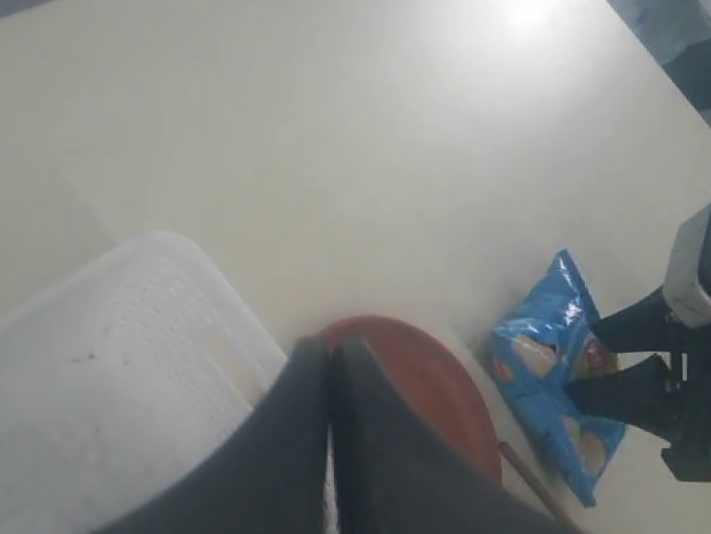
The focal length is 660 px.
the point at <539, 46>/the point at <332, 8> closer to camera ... the point at <332, 8>
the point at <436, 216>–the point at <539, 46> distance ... 27.1 cm
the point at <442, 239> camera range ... 46.8 cm
